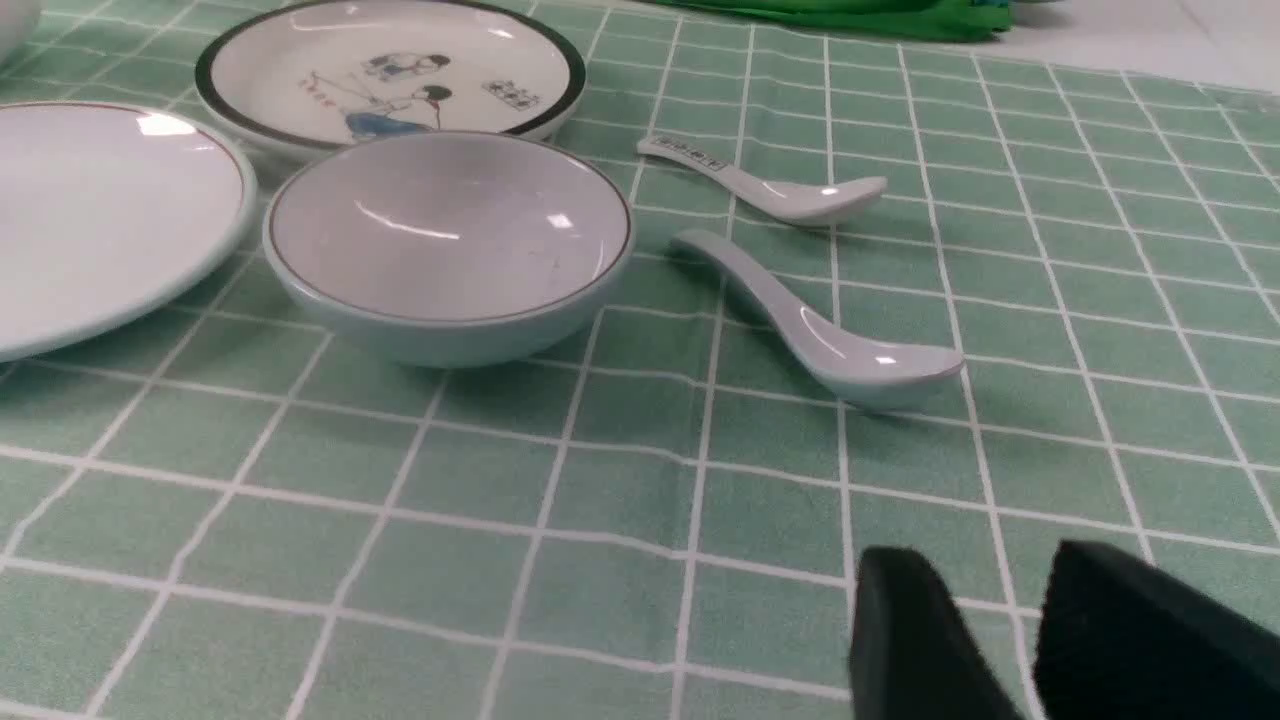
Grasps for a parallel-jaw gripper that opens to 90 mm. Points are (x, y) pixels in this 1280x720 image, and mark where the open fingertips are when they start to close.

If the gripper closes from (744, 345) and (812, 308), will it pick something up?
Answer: Yes

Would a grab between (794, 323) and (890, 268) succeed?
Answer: No

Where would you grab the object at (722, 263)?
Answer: [[719, 354], [835, 301]]

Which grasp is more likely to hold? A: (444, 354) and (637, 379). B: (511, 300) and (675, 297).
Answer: B

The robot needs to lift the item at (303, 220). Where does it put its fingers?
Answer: [[474, 273], [646, 290]]

